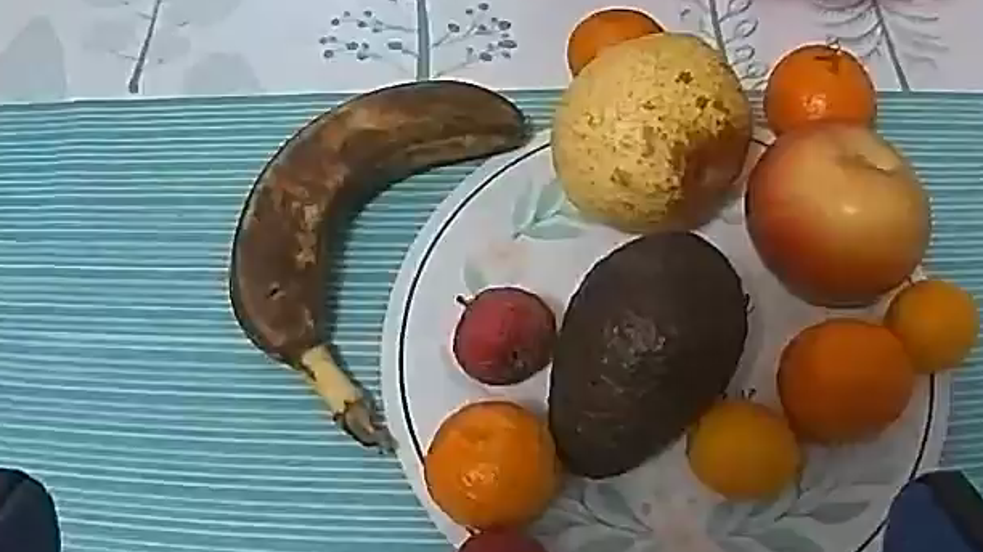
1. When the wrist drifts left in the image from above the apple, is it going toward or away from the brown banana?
Toward
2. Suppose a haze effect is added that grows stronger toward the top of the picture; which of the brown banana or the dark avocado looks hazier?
The brown banana
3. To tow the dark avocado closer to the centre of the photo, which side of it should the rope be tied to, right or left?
Left
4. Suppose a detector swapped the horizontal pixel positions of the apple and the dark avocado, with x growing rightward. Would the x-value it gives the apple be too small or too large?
Too small
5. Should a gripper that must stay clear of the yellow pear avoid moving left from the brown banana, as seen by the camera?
No
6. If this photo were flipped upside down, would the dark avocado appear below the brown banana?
No
